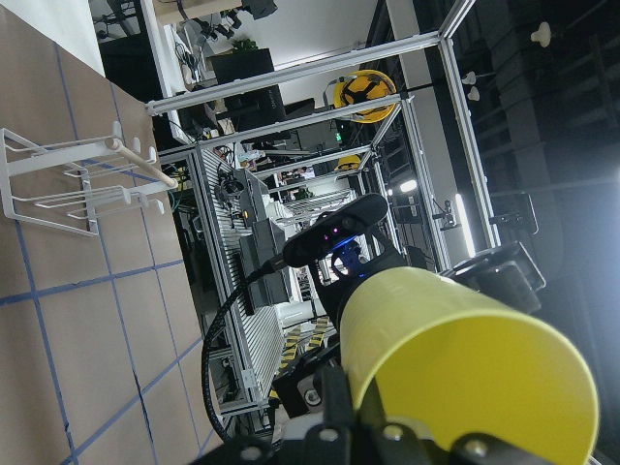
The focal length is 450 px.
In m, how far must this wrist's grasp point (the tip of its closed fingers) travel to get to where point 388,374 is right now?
0.06

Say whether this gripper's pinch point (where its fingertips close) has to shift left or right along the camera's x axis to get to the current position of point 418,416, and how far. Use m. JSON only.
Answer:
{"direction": "right", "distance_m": 0.035}

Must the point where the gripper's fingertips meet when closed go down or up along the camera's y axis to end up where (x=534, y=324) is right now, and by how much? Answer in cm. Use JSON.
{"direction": "up", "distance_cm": 2.9}

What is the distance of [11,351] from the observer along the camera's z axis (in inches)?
22.52

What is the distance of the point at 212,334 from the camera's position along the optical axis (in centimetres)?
47.5

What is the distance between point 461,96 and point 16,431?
1.24 metres

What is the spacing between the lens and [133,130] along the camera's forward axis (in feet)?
3.89

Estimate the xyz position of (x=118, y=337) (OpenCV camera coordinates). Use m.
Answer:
(-0.370, 0.197, 0.856)

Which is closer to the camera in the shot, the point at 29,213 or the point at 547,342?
the point at 547,342

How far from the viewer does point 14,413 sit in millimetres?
551

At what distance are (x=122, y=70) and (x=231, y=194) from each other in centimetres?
72.7

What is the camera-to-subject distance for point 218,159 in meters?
2.25

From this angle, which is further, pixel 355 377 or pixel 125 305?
pixel 125 305

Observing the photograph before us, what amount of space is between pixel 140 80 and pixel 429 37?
1304 mm

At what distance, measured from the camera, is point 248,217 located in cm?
240.6

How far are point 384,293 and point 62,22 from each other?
1.19 m

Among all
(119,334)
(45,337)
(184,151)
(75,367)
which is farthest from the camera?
(184,151)

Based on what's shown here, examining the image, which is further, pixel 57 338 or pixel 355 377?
pixel 57 338

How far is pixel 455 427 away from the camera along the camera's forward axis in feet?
0.65

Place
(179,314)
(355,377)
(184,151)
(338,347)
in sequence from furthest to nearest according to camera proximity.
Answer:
(184,151), (179,314), (338,347), (355,377)

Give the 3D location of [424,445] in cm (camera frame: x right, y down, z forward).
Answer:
(2.8, 5.3, 11.4)

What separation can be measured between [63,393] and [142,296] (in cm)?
36.9

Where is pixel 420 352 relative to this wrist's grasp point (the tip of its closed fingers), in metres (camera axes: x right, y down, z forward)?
(0.038, -0.002, 0.051)

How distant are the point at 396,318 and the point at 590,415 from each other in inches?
2.69

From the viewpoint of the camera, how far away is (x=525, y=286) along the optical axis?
0.20 metres

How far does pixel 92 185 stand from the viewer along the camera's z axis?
0.89 metres

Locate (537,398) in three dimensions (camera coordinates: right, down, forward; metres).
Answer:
(0.083, 0.061, 0.166)
